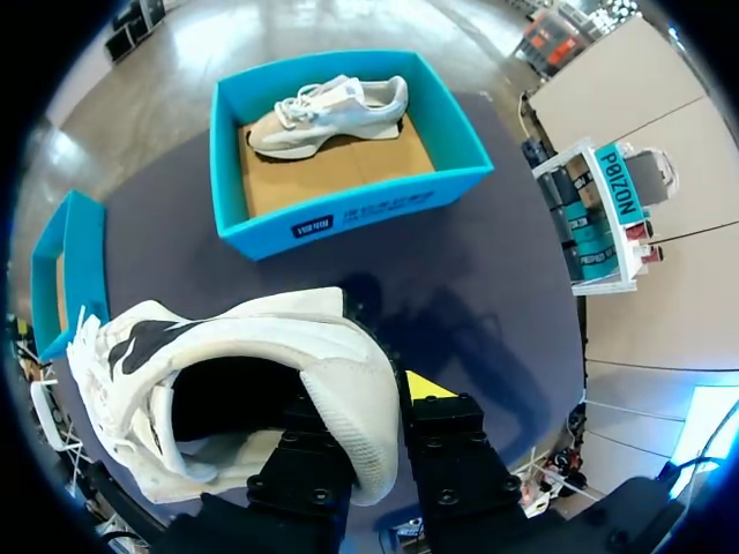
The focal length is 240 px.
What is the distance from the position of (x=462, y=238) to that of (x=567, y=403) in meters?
0.584

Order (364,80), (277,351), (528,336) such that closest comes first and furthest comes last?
1. (277,351)
2. (364,80)
3. (528,336)

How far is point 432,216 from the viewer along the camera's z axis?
428mm

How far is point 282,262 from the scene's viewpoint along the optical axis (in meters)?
0.360

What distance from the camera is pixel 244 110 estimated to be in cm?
30.7

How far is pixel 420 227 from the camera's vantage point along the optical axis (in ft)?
1.379

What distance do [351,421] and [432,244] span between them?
1.269 ft

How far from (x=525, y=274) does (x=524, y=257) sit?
36mm

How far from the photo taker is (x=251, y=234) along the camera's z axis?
0.242 metres

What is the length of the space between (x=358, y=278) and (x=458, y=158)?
0.264 m

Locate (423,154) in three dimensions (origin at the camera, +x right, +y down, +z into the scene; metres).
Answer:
(0.075, -0.259, 0.432)

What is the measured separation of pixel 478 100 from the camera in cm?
50.6

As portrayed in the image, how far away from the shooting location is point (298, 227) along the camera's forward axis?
28.7cm

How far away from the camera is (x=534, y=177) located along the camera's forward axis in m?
0.518

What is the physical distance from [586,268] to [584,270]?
0.016m

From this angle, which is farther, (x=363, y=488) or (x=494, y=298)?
(x=494, y=298)

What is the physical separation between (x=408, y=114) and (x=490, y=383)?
0.590 m

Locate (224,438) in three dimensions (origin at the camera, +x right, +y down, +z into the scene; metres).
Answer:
(-0.093, 0.089, 0.096)

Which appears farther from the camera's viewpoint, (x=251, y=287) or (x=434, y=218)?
(x=434, y=218)

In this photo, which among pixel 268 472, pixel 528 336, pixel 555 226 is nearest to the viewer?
pixel 268 472

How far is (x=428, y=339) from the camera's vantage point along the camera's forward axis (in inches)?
16.02

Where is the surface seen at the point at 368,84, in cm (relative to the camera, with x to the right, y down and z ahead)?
(-3.0, -35.3, 32.4)

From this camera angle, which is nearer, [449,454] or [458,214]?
[449,454]
